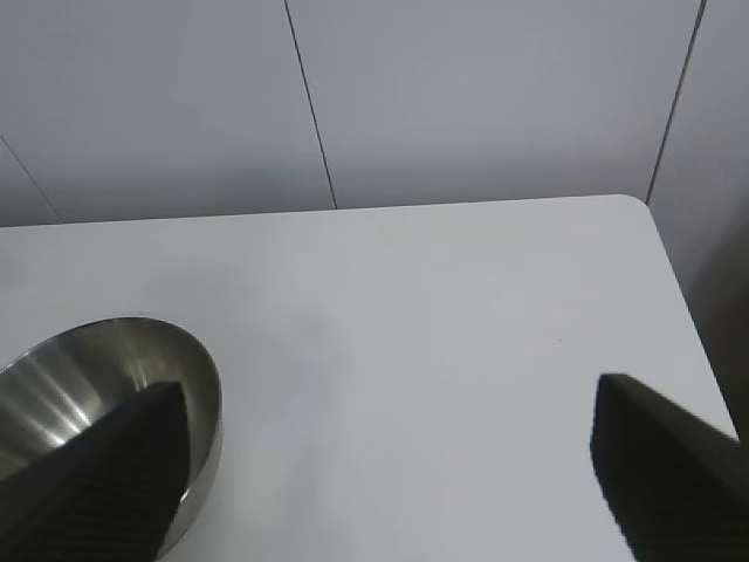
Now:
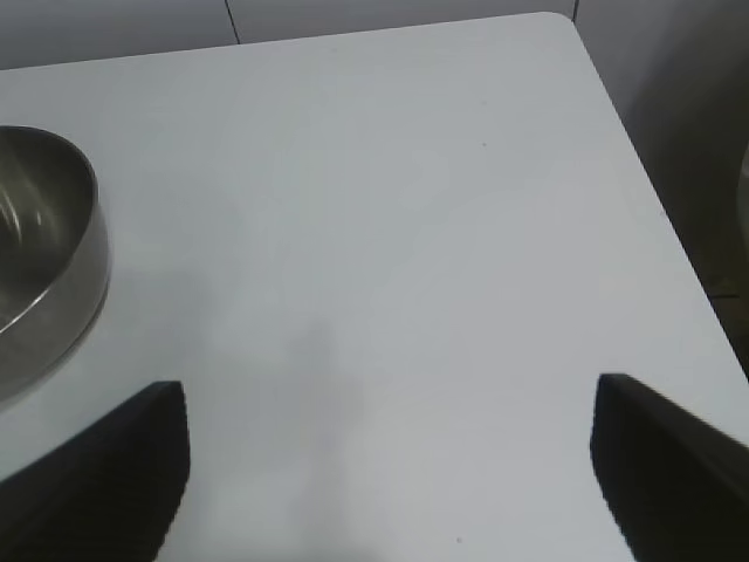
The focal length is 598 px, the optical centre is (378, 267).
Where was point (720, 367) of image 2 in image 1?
out of view
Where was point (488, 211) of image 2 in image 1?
[560, 418]
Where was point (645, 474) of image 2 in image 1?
on the gripper
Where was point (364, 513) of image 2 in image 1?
out of view
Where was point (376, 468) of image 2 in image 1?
out of view
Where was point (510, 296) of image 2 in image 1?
[580, 519]
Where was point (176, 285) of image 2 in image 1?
[275, 468]
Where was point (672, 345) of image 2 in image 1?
out of view
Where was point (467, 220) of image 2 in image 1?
[540, 427]
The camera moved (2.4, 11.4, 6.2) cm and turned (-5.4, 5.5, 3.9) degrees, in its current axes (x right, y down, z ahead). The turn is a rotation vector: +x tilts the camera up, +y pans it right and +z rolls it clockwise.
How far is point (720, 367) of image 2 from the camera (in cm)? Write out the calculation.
Same point in image 1: out of view, so can't triangulate
Depth ≈ 36.7 cm
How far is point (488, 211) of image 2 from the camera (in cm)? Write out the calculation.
Same point in image 1: (560, 418)
Lens distortion: small
With the camera's turn undone = (560, 418) rotated by (5.4, -5.5, -3.9) degrees = (504, 346)
Disparity in y = 346 - 211 = 135 px
Pixels from centre = 346 - 267 = 79 px
Depth = (focal length · move down - pixels from centre · move ahead) / disparity = (598 · 11.4 - 79 · 6.2) / 135 = (6817.2 - 489.8) / 135 = 6327.4 / 135 = 46.9 cm
